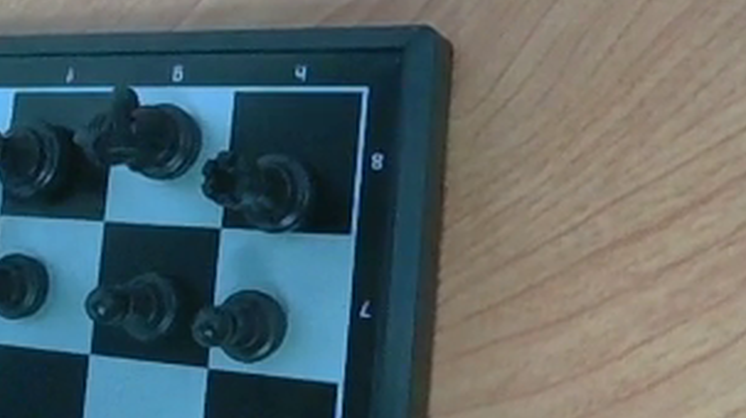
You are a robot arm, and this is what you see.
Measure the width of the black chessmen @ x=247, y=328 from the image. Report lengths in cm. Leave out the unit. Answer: 1.5
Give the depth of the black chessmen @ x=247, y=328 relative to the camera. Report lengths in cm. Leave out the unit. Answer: 20.4
